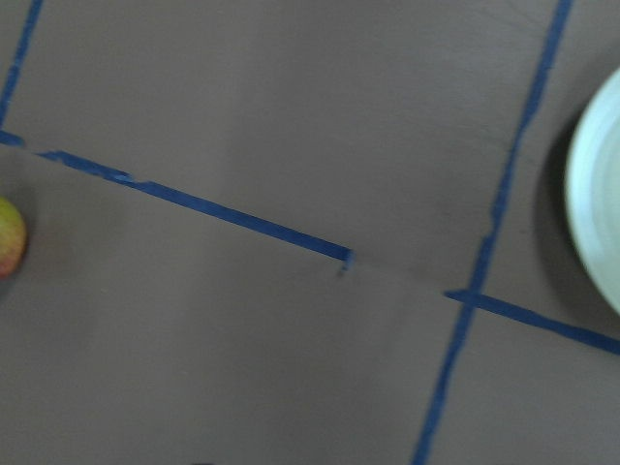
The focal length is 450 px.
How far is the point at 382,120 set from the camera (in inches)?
13.34

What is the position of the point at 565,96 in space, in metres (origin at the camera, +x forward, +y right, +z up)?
(0.326, 0.185, 0.098)

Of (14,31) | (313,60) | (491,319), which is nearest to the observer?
(491,319)

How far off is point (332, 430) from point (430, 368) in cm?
8.5

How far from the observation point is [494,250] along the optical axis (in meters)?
0.325

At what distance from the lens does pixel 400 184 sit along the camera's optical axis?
0.334m

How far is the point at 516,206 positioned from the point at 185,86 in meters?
0.269

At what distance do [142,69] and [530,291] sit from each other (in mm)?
342

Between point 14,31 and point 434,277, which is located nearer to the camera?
point 434,277

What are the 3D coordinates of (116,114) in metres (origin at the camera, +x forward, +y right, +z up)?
(0.360, -0.156, 0.093)

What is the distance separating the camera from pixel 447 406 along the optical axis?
322 millimetres

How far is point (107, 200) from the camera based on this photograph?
0.357 m

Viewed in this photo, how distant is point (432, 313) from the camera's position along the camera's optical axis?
327 millimetres

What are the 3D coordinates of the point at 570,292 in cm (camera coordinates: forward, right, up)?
(31.8, 18.4, -4.3)

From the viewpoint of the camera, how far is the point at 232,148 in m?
0.349

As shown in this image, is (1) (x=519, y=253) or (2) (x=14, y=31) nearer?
(1) (x=519, y=253)

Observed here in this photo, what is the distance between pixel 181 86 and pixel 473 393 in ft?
1.052

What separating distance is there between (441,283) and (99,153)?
0.936 ft

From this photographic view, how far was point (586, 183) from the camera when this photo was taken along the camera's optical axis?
302mm

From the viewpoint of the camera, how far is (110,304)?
35.2cm

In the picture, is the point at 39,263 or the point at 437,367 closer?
the point at 437,367

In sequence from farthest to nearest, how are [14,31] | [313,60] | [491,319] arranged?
[14,31] → [313,60] → [491,319]

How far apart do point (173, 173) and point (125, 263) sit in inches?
3.15
